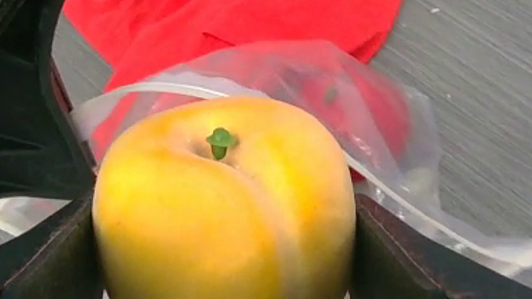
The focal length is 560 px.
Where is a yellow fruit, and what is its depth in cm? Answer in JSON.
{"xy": [227, 250], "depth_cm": 10.9}
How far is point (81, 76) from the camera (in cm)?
47.8
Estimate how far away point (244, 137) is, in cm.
12.6
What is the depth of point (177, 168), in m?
0.115
